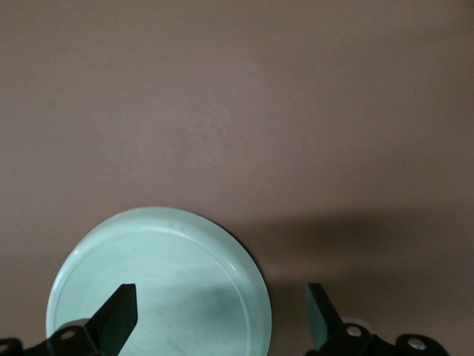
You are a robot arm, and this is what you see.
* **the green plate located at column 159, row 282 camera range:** 21.9 centimeters
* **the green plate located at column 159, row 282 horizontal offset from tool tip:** left by 5.1 centimeters
